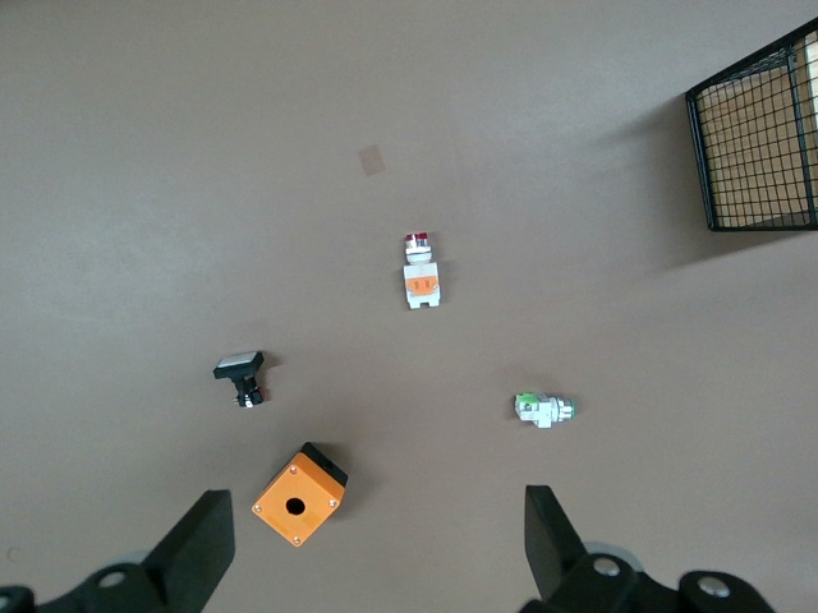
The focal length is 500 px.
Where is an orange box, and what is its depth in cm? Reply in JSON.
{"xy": [304, 494], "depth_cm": 55.6}
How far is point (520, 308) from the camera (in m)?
0.578
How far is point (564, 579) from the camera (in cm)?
10.8
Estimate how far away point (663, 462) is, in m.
0.606
